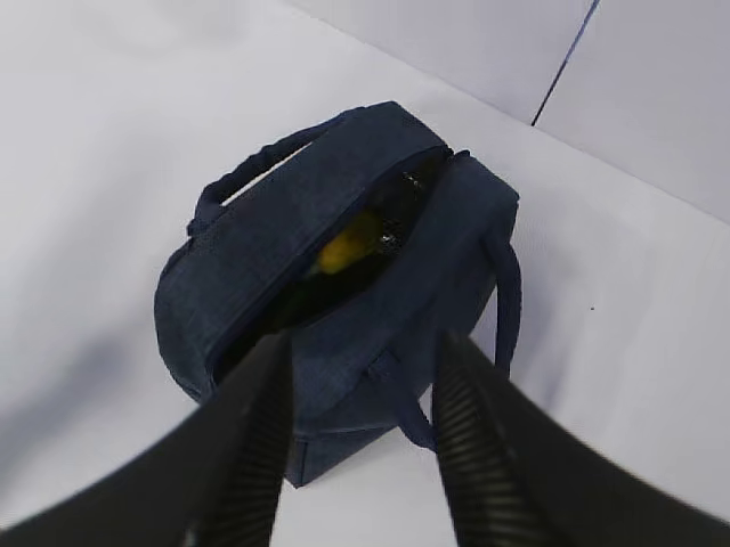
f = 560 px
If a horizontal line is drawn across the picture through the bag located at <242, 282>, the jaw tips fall below it.
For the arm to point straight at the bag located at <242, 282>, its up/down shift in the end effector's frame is 68 millimetres down.
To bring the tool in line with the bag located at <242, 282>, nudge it left.
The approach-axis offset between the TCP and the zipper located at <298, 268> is 183 millimetres.
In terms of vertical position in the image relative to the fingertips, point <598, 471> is further down.
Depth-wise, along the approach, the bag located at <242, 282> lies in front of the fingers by 173 millimetres.
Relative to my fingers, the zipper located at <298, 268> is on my left.
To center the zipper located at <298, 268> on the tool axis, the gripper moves 33 millimetres to the left and 65 millimetres down.
